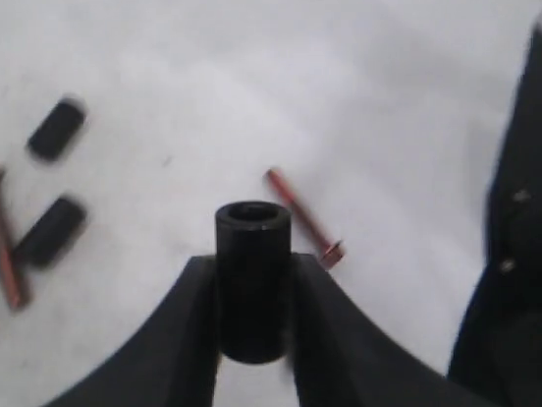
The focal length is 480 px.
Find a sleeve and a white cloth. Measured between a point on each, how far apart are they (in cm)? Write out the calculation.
Sleeve: at (252, 231), depth ≈ 10.0 cm
White cloth: at (276, 39), depth ≈ 28.0 cm
Difference in the image plane ≈ 8.4 cm
Depth difference = 28.0 - 10.0 = 18.0 cm
Straight-line distance = sqrt(difference in the image plane^2 + depth difference^2) = sqrt(8.4^2 + 18.0^2) = 19.9 cm
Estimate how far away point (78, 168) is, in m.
0.222
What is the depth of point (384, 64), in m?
0.304
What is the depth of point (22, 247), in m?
0.198
